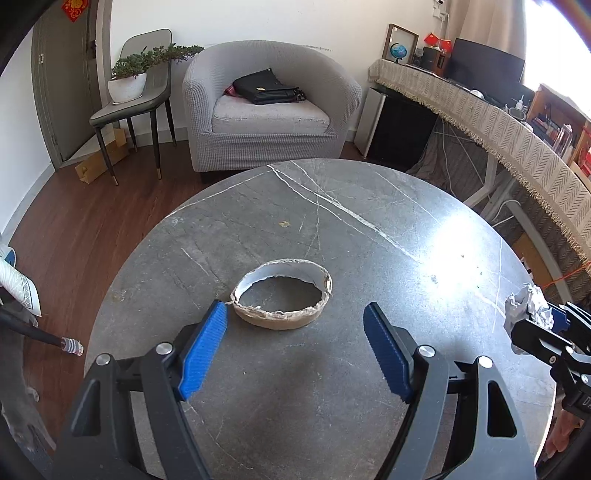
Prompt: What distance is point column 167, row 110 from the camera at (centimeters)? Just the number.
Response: 103

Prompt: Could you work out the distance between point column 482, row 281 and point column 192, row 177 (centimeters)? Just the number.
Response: 119

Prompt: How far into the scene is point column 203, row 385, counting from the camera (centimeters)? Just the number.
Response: 10

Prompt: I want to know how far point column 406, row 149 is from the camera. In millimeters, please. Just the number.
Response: 1321

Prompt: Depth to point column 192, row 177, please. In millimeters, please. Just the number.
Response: 1043

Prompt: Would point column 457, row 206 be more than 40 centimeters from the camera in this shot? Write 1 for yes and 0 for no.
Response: 0

